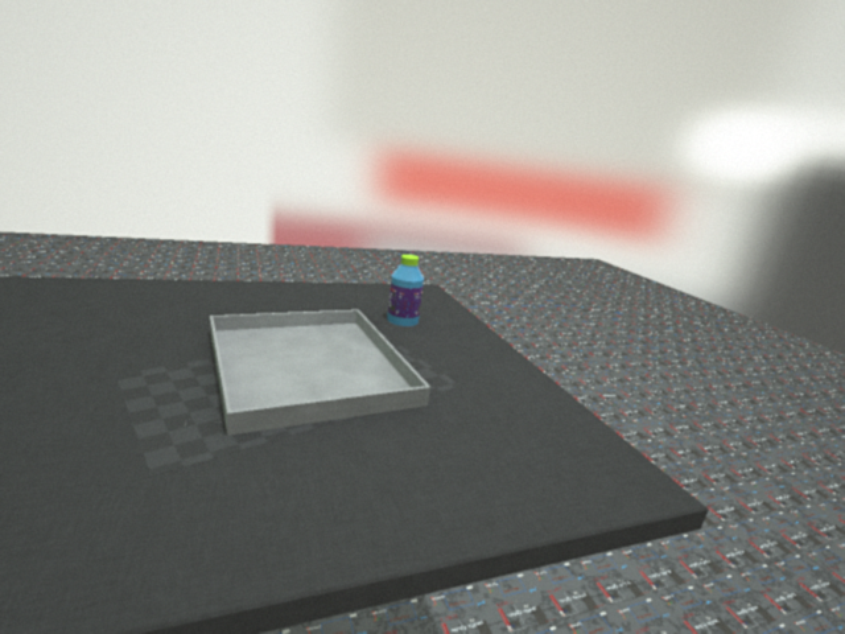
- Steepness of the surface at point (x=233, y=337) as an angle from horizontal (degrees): 0 deg
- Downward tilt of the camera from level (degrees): 20 deg
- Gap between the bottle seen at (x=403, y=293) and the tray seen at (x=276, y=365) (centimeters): 6 cm
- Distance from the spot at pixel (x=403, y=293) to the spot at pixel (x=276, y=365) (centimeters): 27 cm
